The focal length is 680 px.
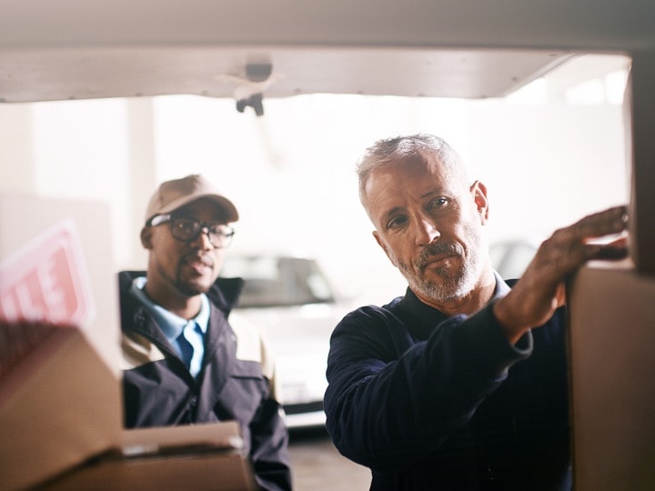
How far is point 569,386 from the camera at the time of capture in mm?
909

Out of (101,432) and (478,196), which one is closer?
(101,432)

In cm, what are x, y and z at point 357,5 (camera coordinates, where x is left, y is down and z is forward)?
(-4, -28, 80)

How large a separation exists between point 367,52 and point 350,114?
132 mm

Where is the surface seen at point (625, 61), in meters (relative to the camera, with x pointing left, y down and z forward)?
(-0.38, -0.23, 0.85)

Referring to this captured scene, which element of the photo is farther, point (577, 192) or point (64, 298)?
point (577, 192)

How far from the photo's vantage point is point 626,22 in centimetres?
83

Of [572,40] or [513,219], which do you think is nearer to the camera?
[572,40]

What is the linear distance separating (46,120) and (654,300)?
2.60 feet

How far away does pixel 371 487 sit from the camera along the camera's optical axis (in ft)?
3.34

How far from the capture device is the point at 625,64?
2.79 feet

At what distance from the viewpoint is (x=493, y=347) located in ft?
2.82

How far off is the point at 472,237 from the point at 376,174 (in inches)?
6.7

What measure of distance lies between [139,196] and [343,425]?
433 mm

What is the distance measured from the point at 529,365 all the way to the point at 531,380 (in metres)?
0.03

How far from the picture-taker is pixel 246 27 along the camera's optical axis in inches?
31.3

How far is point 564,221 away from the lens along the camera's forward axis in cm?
92

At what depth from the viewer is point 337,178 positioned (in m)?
1.01

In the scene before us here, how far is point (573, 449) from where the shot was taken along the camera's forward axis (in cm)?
92

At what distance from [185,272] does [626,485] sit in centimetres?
64

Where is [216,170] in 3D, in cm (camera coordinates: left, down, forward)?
(16, -11, 98)
